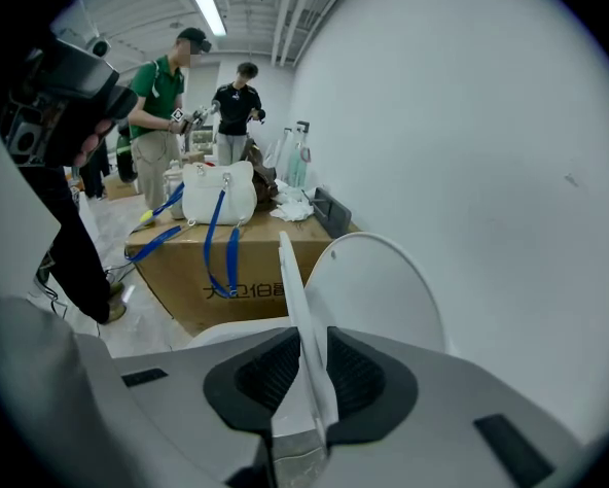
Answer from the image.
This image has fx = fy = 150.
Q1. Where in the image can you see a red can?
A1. Not found.

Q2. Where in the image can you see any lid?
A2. (377, 294)

